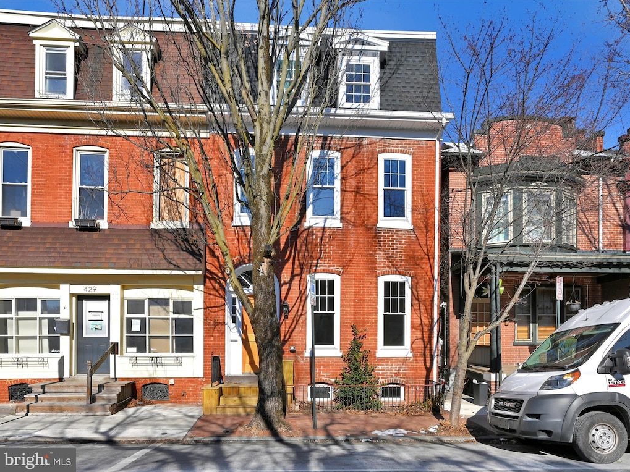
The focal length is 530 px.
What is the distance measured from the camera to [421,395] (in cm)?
1405

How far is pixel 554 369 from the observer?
30.9 feet

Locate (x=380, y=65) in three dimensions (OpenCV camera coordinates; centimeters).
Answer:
(190, -494, 1528)

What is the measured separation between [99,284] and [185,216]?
9.47 ft

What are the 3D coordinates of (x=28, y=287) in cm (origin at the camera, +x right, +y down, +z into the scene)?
(-757, 136, 1390)

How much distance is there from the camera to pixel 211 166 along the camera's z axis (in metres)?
14.4

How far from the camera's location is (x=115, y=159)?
14.3 m

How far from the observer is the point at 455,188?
16451 millimetres

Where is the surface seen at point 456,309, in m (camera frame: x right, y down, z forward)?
(4.40, 2.27, 16.36)

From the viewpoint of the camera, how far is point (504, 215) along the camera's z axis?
11.5 m

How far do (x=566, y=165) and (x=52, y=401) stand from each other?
13.9m

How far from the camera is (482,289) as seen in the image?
16.6 m

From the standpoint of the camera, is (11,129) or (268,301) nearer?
(268,301)

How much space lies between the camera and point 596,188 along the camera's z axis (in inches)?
633

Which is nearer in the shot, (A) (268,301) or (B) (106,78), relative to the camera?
(A) (268,301)

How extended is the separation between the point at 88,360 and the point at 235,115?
26.0 ft

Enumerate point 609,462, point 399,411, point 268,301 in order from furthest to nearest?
point 399,411, point 268,301, point 609,462

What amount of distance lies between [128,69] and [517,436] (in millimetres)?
12926

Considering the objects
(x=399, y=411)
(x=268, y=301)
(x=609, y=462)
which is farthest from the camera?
(x=399, y=411)

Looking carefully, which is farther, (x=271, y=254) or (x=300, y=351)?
(x=300, y=351)

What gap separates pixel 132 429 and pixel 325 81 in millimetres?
9758

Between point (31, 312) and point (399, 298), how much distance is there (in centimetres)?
986

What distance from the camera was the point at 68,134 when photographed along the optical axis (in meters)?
14.2
